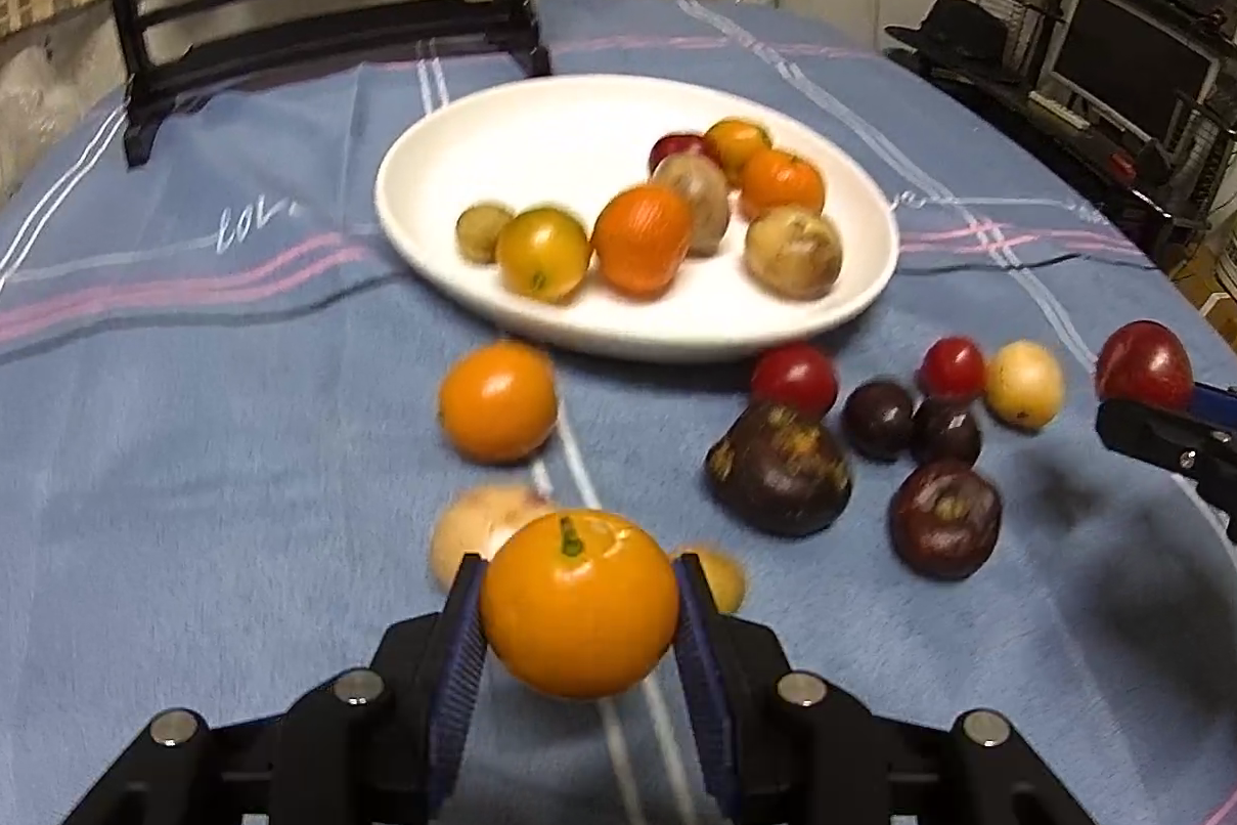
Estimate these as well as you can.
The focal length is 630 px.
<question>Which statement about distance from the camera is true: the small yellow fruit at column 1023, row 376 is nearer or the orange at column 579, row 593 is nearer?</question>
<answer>the orange is nearer</answer>
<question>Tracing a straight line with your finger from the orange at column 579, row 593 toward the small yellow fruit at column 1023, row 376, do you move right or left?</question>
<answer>right</answer>
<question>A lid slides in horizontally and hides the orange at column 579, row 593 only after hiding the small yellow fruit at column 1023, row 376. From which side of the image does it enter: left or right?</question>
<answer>right</answer>
